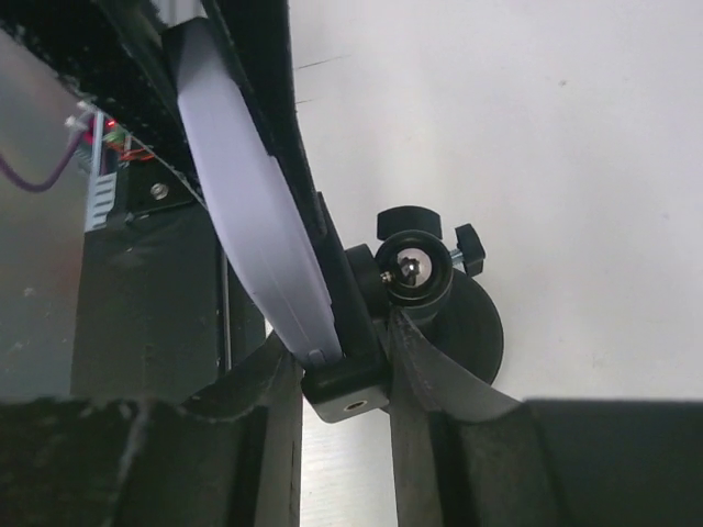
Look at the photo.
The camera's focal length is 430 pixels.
Say which is nearer to the lens: point [394, 224] or point [659, 64].
point [394, 224]
Please report the distance between the lens and point [288, 136].
roughly 98 mm
Between point [287, 450] and point [673, 379], how much farther out is the latter?
roughly 189 mm
Tell me how far into the scene point [265, 324] sits, measured from the camera.
roughly 333 mm
